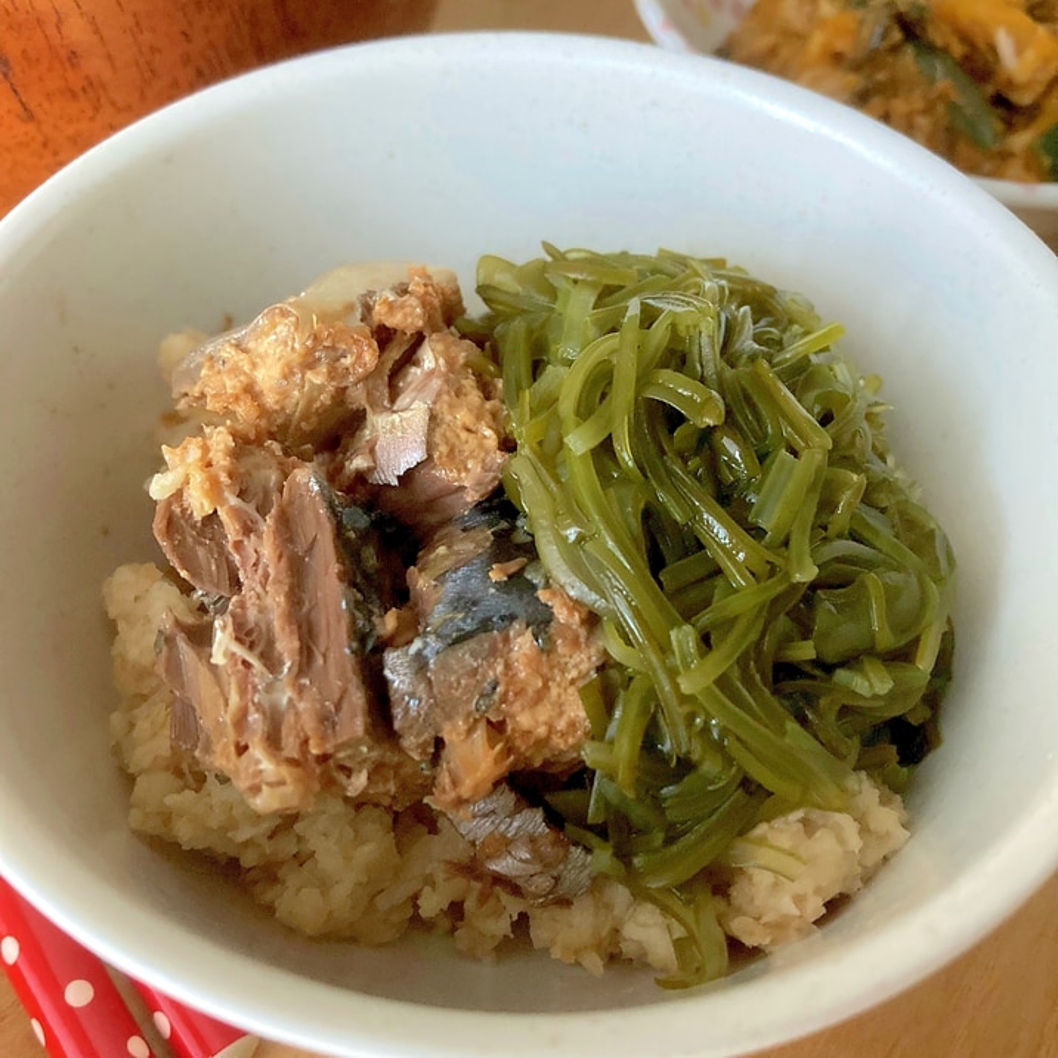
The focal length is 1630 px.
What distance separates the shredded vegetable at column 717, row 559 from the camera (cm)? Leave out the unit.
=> 19.0
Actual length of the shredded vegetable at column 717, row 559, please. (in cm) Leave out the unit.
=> 8.5
